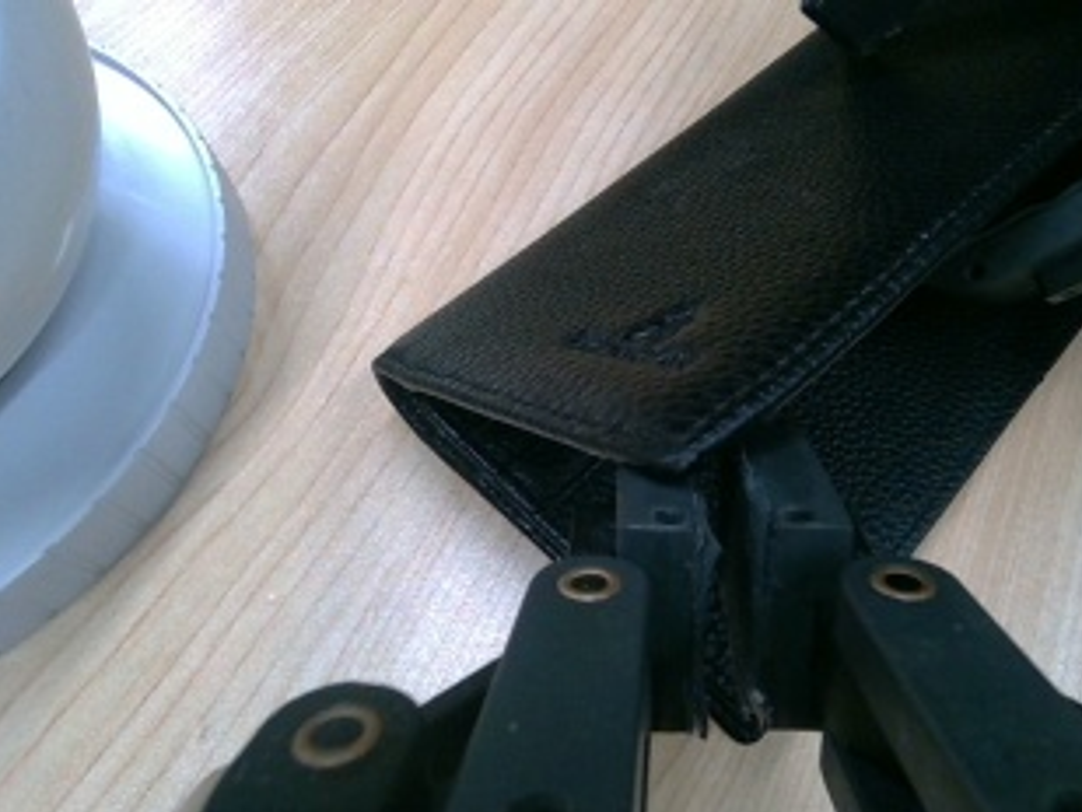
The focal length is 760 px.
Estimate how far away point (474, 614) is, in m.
0.140
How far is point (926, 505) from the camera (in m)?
0.145
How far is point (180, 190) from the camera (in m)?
0.163
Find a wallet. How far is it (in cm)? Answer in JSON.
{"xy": [723, 306], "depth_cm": 10.2}
